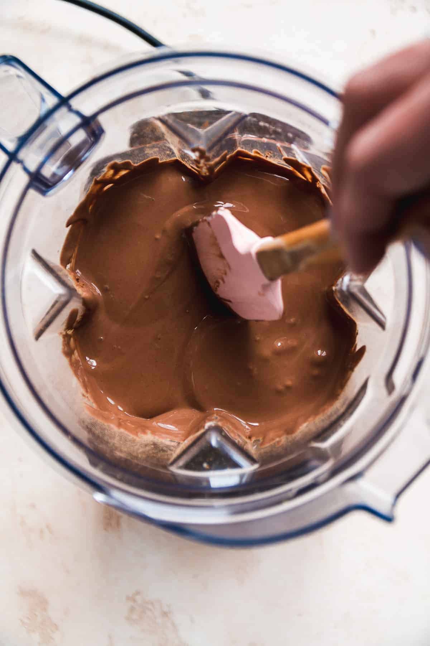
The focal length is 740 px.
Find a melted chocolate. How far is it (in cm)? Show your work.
Pixel: (182, 319)
Endpoints: (92, 185), (306, 420)
Span in pixels = √((306 - 92)² + (420 - 185)²) = 318 px
True span ≈ 12.9 cm
Distance from the camera = focal length · true span / span in pixels = 740 · 12.9 / 318 = 30.0 cm
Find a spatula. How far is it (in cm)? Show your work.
Pixel: (256, 261)
Endpoints: (200, 263), (340, 259)
Span in pixels = √((340 - 200)² + (263 - 259)²) = 140 px
True span ≈ 5.2 cm
Distance from the camera = focal length · true span / span in pixels = 740 · 5.2 / 140 = 27.5 cm
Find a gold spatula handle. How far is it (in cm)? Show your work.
Pixel: (298, 250)
Endpoints: (258, 263), (333, 239)
Span in pixels = √((333 - 258)² + (263 - 239)²) = 79 px
True span ≈ 2.4 cm
Distance from the camera = focal length · true span / span in pixels = 740 · 2.4 / 79 = 22.5 cm
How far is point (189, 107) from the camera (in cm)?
28.3
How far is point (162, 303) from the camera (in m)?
0.299
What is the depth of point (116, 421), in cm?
29.3
